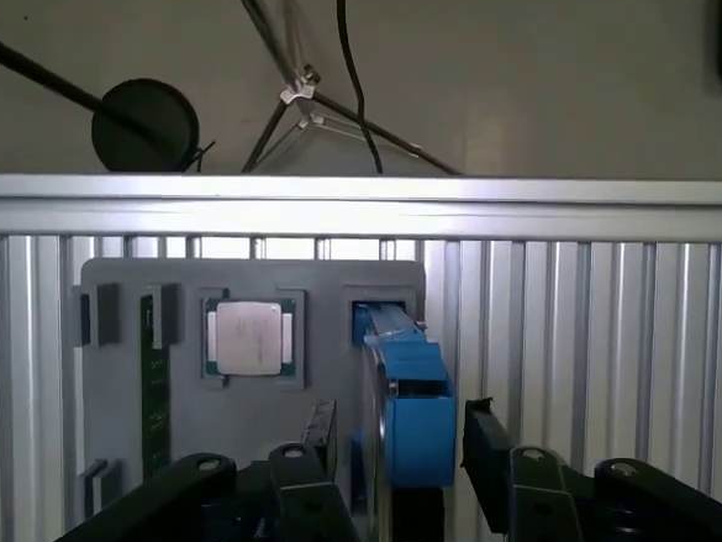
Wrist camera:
Q1. Point to the narrow green memory stick. Answer "can't see it" if you can't see it.
A1. (154,398)

